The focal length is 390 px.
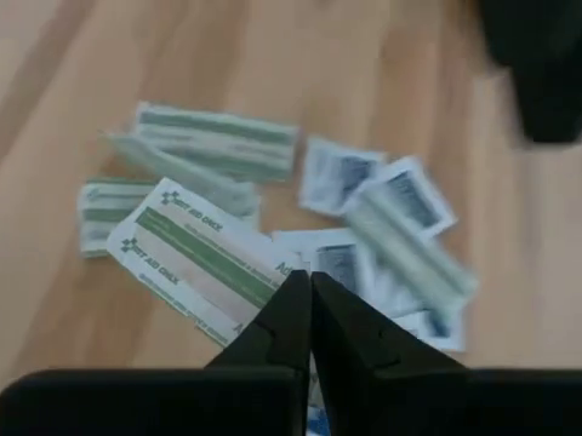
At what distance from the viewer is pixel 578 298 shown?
0.832ft

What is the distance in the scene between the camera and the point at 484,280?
9.37 inches

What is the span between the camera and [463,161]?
10.38 inches

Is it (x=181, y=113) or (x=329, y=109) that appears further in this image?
(x=329, y=109)

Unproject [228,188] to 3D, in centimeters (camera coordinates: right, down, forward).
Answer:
(-3.3, -1.6, 20.8)

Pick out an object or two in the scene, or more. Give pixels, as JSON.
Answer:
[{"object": "green-white strip", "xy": [266, 291]}]

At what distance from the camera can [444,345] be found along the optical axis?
0.22 metres

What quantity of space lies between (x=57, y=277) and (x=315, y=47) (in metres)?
0.20

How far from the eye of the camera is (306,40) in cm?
26.0

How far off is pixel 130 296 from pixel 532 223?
24.9 cm

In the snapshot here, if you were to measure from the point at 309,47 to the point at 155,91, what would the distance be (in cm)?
10.5

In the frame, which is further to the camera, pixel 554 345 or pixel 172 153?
pixel 554 345

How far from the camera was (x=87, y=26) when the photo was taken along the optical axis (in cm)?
21.8

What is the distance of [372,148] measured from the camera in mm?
246

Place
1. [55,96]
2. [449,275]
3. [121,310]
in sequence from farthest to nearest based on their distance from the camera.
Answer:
1. [449,275]
2. [55,96]
3. [121,310]

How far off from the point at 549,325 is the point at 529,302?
0.70 inches

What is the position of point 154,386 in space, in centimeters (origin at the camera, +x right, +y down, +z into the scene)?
(-1.2, 1.5, 3.4)

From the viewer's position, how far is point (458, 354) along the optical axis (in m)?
0.22
